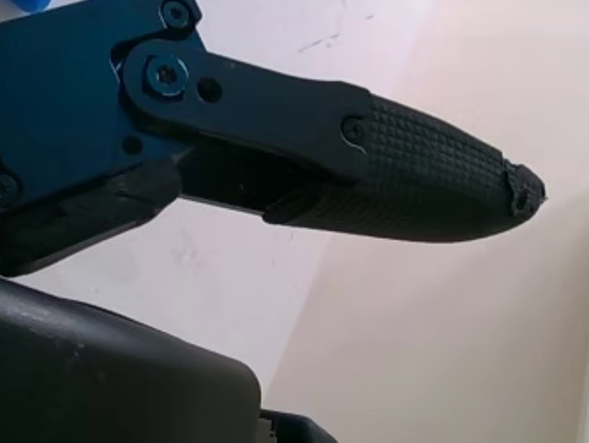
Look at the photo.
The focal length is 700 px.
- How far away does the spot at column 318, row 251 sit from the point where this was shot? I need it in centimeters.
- Approx. 66cm
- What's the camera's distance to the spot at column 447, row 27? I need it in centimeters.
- Approx. 135cm
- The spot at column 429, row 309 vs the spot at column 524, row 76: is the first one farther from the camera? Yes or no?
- No
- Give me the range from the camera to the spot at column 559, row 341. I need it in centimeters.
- Approx. 93cm
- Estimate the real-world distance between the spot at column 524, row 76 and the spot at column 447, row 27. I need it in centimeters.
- Approx. 20cm
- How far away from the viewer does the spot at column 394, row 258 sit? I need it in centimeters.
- Approx. 103cm
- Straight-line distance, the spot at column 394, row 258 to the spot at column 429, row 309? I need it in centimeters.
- Approx. 9cm
